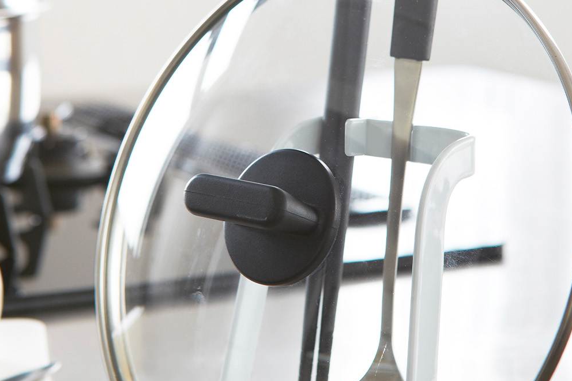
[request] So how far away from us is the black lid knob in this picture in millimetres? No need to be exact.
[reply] 597 mm.
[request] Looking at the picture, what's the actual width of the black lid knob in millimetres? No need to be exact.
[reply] 61 mm.
